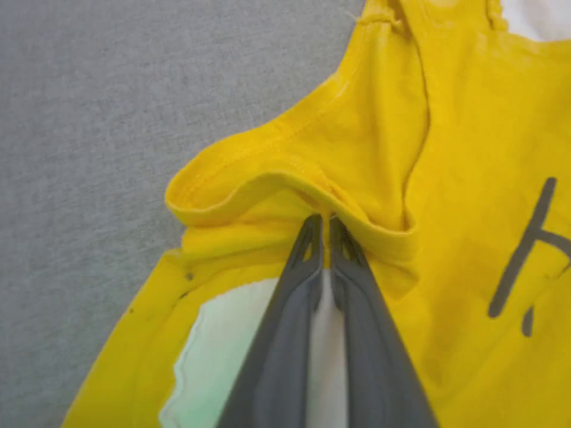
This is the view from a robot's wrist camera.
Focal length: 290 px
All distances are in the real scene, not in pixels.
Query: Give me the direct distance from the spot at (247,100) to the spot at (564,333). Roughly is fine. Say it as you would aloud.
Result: Six inches.
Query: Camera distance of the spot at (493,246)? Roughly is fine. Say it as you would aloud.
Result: Four inches.
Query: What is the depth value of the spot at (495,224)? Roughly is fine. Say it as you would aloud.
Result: Four inches.
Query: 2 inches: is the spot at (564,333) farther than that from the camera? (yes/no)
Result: Yes.
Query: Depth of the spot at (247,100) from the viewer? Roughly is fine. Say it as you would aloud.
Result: Five inches.
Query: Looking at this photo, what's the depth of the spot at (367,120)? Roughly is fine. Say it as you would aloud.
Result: Five inches.
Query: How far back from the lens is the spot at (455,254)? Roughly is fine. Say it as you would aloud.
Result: Four inches.
